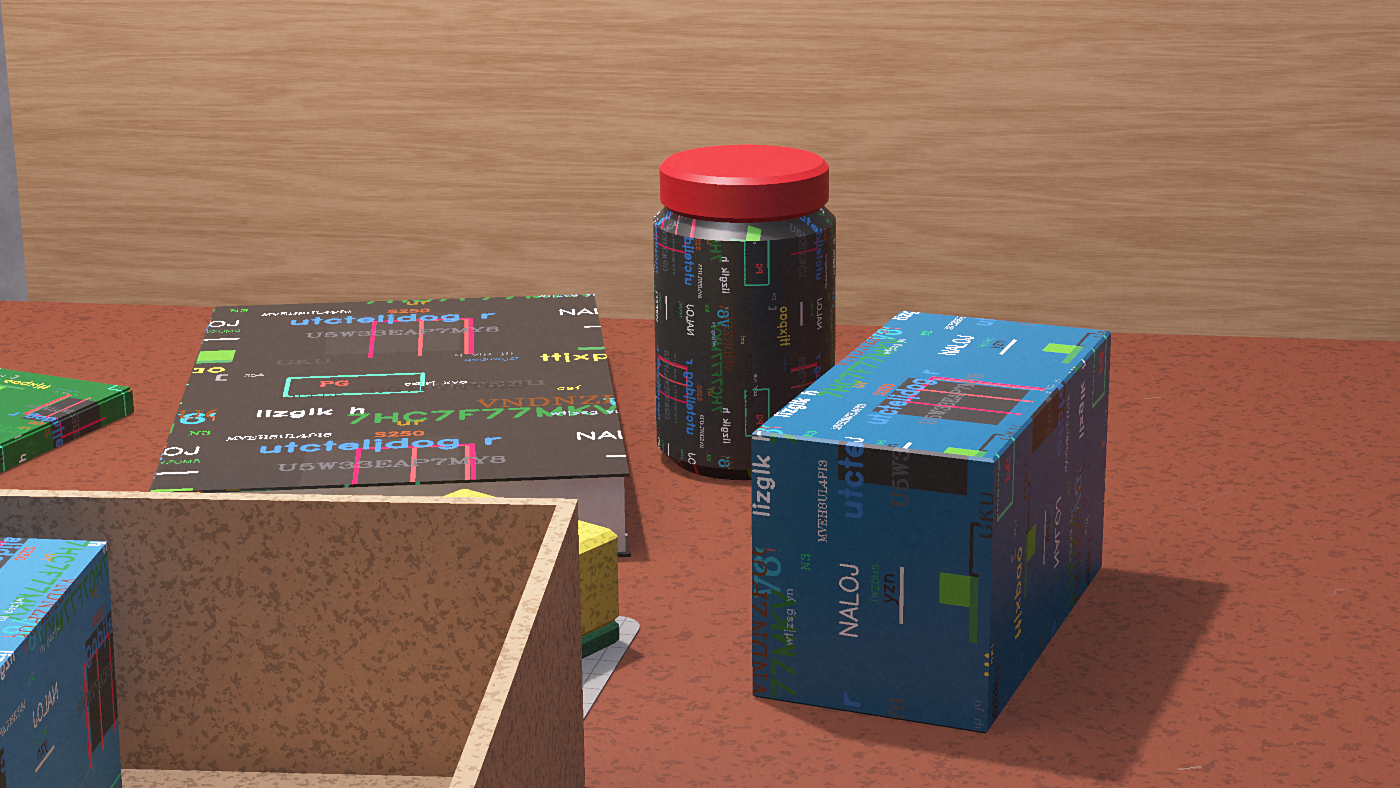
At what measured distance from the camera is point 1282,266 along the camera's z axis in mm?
1113

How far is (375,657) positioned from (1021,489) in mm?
174

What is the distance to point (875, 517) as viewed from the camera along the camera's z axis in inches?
25.26

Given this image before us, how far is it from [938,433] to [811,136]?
0.497 metres

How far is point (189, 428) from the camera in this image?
0.810 metres

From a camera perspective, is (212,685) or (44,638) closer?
(44,638)

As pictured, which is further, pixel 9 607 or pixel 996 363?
pixel 996 363

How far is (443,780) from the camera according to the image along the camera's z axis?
24.28 inches

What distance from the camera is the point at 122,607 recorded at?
24.07 inches

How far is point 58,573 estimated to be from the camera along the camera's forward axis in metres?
0.563

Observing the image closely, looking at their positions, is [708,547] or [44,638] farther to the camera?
[708,547]

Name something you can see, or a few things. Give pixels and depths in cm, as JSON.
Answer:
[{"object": "book", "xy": [404, 403], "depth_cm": 83.4}, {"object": "box", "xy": [928, 517], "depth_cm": 63.6}]

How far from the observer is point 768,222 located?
81.2cm

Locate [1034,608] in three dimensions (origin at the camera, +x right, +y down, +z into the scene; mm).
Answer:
(91, 58, 682)

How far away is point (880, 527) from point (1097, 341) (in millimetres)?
118

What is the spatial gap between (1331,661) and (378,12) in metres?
0.603

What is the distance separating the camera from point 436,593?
604 millimetres

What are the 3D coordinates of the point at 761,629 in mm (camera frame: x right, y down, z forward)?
(16, 63, 664)
